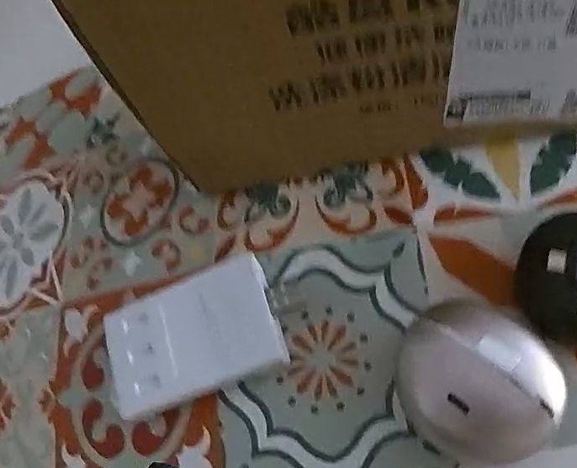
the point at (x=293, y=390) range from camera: 20cm
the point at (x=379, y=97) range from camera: 19cm
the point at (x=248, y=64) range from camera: 18cm
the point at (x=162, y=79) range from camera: 18cm
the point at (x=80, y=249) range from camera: 27cm
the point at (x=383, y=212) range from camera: 22cm
